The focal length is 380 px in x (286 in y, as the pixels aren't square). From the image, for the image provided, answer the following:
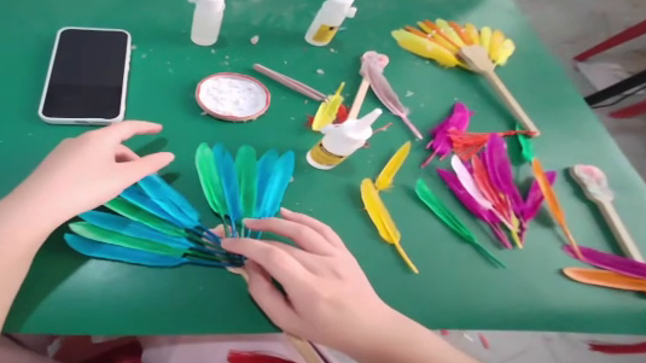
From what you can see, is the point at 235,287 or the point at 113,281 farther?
the point at 235,287

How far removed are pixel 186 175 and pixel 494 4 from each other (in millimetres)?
547

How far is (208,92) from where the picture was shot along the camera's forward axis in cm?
35.6

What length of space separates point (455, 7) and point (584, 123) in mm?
251

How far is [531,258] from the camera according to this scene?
39.8 centimetres

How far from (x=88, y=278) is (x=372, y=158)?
0.287 m

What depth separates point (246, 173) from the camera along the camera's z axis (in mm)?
316

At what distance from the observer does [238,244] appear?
0.248 meters

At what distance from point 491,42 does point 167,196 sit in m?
0.470

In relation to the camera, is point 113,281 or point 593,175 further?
point 593,175

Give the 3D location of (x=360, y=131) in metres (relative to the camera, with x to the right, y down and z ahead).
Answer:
(0.025, -0.051, 0.306)

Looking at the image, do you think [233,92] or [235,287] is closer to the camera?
[235,287]

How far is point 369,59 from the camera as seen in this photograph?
1.486 ft

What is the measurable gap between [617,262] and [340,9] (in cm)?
39.1

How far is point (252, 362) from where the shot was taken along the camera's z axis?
32.1 centimetres

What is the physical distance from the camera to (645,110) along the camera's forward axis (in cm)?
181.3

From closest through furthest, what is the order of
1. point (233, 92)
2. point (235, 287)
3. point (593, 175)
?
point (235, 287), point (233, 92), point (593, 175)

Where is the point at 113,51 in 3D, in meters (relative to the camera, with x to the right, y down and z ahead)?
(-0.205, -0.174, 0.331)

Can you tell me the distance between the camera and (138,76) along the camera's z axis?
13.38 inches

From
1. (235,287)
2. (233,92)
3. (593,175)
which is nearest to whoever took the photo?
(235,287)

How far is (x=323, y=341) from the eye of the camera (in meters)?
0.257

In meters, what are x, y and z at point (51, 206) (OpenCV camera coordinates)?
(-0.159, 0.022, 0.192)

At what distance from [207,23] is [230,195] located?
0.238 m
